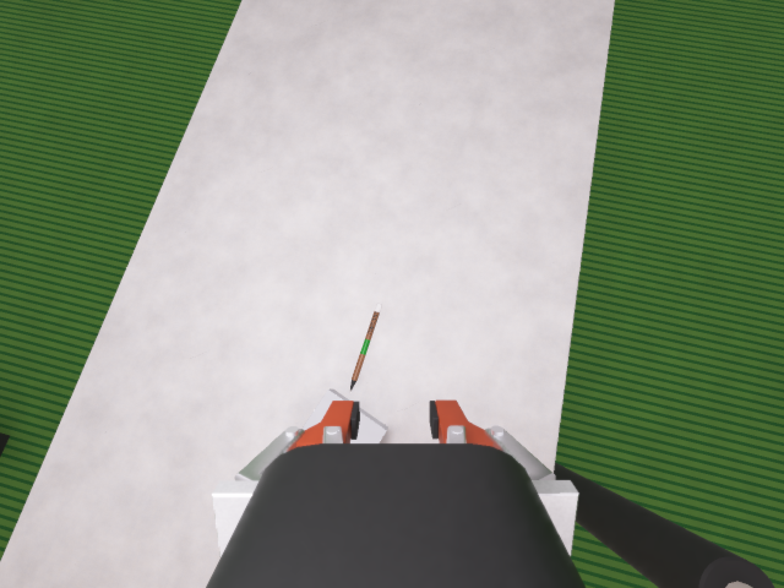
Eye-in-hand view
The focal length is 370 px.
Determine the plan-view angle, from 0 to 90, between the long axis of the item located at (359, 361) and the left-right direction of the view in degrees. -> 72
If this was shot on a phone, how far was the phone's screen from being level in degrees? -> 14
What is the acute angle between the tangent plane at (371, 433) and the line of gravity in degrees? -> 90
